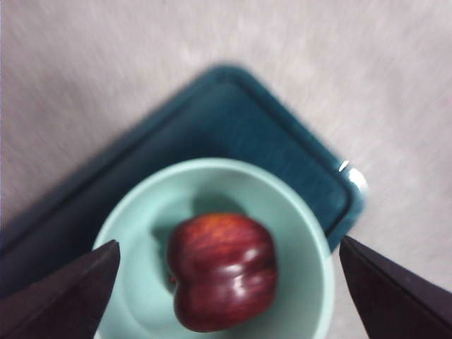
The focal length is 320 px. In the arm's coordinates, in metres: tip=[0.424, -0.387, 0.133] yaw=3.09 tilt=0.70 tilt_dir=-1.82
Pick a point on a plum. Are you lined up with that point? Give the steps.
Plum: at (223, 272)
Spot straight below the gripper: (217, 256)
Gap right in the image ≈ 0.003 m
Gap up in the image ≈ -0.008 m
Image right, in the arm's axes = (cos(yaw), sin(yaw)) = (cos(3.09), sin(3.09)) = (-0.999, 0.052)
Image up, in the arm's axes = (-sin(yaw), cos(yaw)) = (-0.052, -0.999)
Move = gap right × image right + gap up × image up = 0.003 × (-0.999, 0.052) + (-0.008) × (-0.052, -0.999) = (-0.003, 0.008) m
Target = tip + move = (0.424, -0.387) + (-0.003, 0.008) = (0.421, -0.379) m
Length of the move = √((-0.003)² + 0.008²) = 0.009 m
Lined up (within 0.02 m)? 0.009 < 0.02, so yes
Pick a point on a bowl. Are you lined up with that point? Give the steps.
Bowl: at (304, 233)
Spot straight below the gripper: (217, 256)
Gap right in the image ≈ 0.052 m
Gap up in the image ≈ 0.014 m
Image right, in the arm's axes = (cos(yaw), sin(yaw)) = (cos(3.09), sin(3.09)) = (-0.999, 0.052)
Image up, in the arm's axes = (-sin(yaw), cos(yaw)) = (-0.052, -0.999)
Move = gap right × image right + gap up × image up = 0.052 × (-0.999, 0.052) + 0.014 × (-0.052, -0.999) = (-0.053, -0.011) m
Target = tip + move = (0.424, -0.387) + (-0.053, -0.011) = (0.371, -0.398) m
Length of the move = √((-0.053)² + (-0.011)²) = 0.054 m
Lined up (within 0.02 m)? 0.054 ≥ 0.02, so no
